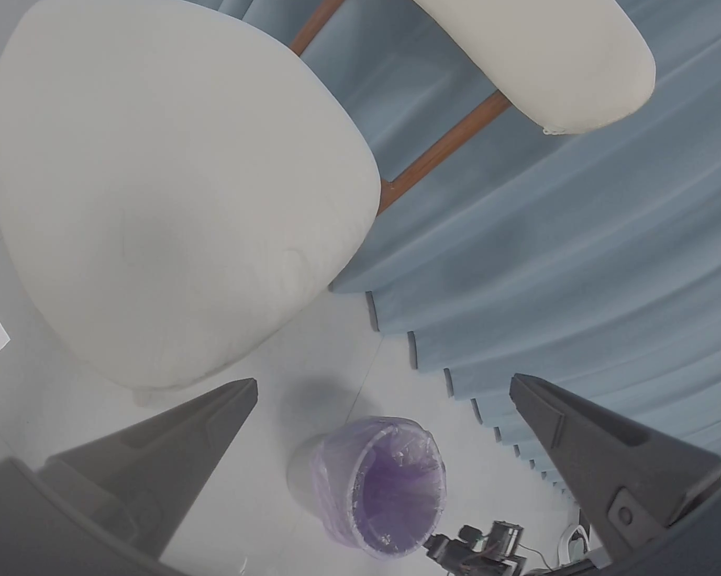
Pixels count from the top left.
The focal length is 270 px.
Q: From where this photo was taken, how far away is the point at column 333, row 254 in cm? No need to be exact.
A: That's 21 centimeters.
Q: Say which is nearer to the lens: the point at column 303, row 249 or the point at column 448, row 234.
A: Going with the point at column 303, row 249.
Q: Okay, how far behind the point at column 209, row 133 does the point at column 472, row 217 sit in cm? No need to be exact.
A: The point at column 472, row 217 is 31 centimeters farther back.
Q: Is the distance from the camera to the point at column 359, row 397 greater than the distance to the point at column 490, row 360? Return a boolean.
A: false
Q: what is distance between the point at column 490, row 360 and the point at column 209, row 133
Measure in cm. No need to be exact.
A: Roughly 91 centimeters in a straight line.
